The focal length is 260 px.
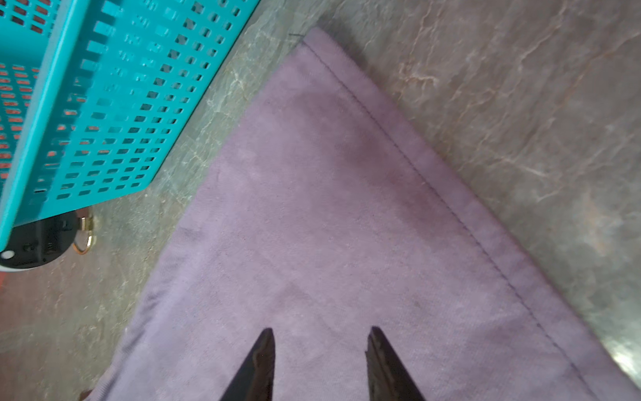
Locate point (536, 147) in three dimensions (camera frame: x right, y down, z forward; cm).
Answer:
(9.9, -2.3, 12.2)

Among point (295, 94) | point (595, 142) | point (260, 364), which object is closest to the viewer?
point (260, 364)

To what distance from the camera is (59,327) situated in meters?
0.382

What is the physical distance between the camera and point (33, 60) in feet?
0.931

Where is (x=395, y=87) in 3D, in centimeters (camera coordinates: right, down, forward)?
(4.3, -6.0, 15.0)

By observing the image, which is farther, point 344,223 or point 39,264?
point 39,264

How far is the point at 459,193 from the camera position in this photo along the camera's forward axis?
0.136 meters

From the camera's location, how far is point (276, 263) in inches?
7.48

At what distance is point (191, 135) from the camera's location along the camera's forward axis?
0.766ft

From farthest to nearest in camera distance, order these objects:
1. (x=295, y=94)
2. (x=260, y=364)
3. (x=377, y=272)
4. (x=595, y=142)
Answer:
(x=295, y=94) → (x=377, y=272) → (x=595, y=142) → (x=260, y=364)

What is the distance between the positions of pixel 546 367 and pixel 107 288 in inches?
16.05

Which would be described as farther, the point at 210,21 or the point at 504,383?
the point at 210,21

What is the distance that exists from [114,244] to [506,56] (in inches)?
15.40

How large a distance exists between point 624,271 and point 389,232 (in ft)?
0.314

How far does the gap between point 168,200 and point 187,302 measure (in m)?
0.092

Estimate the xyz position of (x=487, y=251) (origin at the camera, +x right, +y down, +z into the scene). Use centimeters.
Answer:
(8.2, 2.3, 13.0)

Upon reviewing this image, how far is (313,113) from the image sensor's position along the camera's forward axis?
0.174m

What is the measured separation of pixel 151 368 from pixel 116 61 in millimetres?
270

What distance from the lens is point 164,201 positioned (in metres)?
0.254

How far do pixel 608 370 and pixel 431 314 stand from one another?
0.069 meters

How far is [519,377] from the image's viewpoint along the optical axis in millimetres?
125

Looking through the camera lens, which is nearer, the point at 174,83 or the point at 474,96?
the point at 474,96

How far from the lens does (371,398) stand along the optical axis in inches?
3.58
